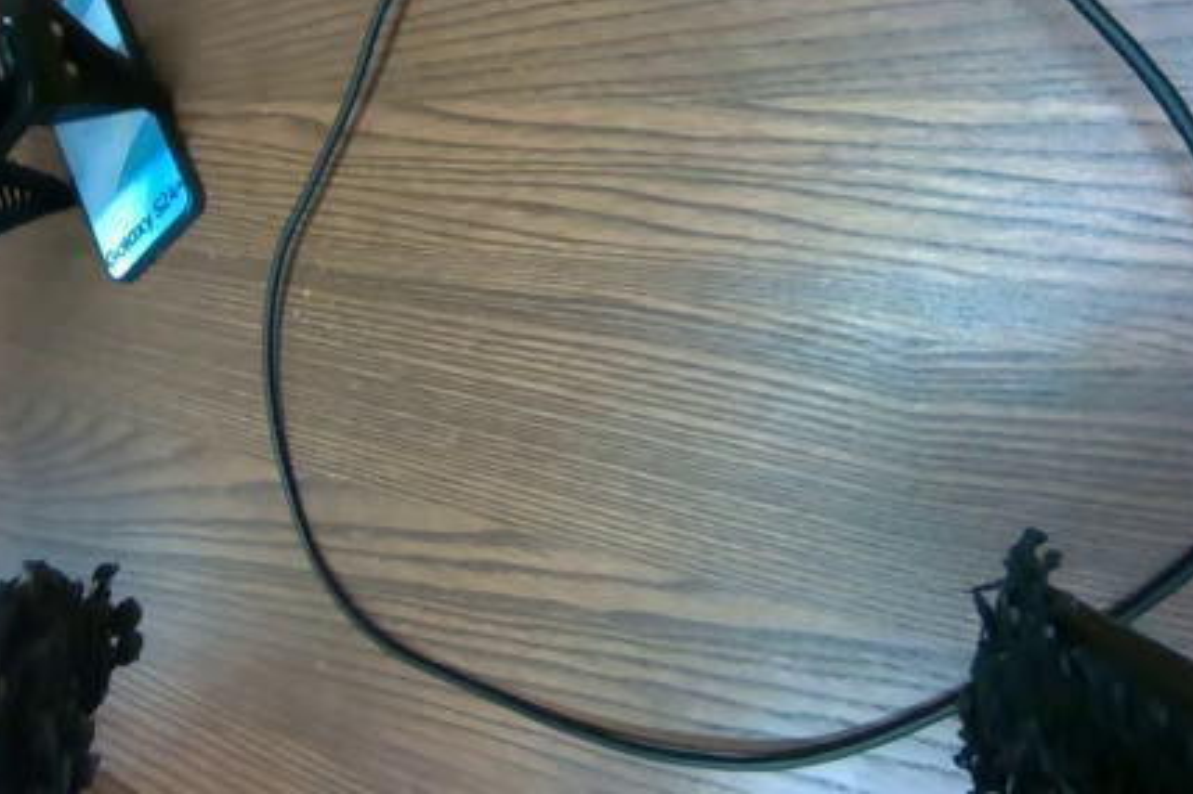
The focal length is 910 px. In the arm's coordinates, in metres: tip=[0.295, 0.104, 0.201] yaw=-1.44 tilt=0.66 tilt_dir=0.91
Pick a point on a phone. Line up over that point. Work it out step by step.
Phone: pixel (140, 190)
Spot straight below the gripper: (878, 414)
Gap right in the image ≈ -0.345 m
Gap up in the image ≈ 0.089 m
Image right, in the arm's axes = (cos(yaw), sin(yaw)) = (cos(-1.44), sin(-1.44)) = (0.130, -0.991)
Image up, in the arm's axes = (-sin(yaw), cos(yaw)) = (0.991, 0.130)
Move = gap right × image right + gap up × image up = -0.345 × (0.130, -0.991) + 0.089 × (0.991, 0.130) = (0.043, 0.353) m
Target = tip + move = (0.295, 0.104) + (0.043, 0.353) = (0.338, 0.457) m
Distance to move = √(0.043² + 0.353²) = 0.356 m
Lined up before moving (within 0.02 m)? 0.356 ≥ 0.02, so no
